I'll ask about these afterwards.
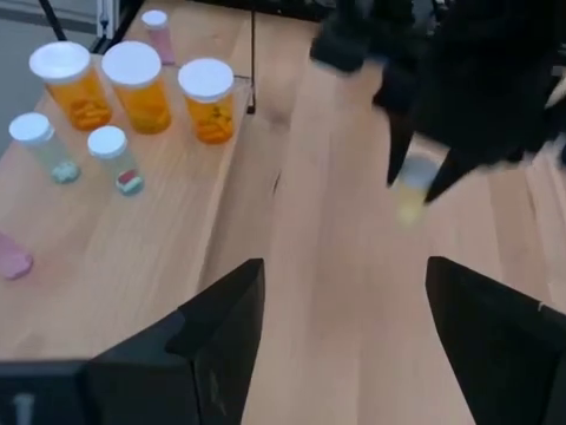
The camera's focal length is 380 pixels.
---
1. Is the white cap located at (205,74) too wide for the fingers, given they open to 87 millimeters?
no
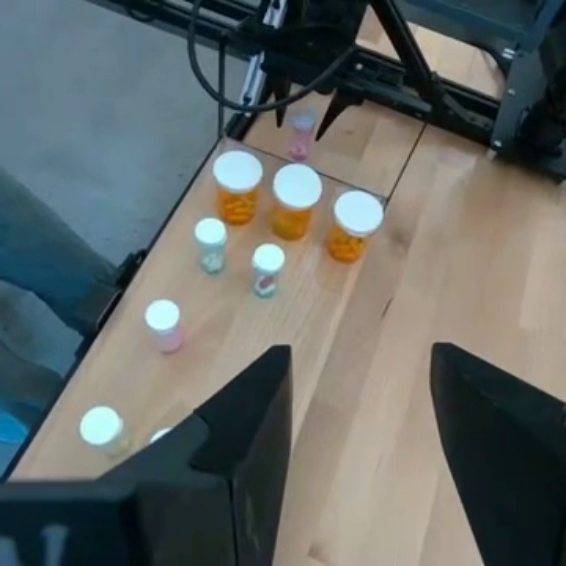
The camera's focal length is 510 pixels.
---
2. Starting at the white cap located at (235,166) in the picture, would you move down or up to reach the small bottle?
down
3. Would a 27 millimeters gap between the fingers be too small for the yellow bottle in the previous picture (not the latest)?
yes
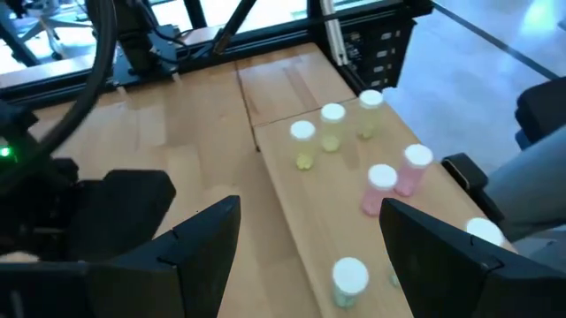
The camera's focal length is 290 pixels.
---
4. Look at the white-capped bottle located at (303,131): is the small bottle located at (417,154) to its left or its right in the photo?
right
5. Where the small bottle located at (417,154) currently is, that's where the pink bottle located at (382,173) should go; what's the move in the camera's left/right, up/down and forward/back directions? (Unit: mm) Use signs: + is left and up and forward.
-38, 18, 11
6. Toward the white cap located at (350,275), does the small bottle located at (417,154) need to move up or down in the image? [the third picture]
down
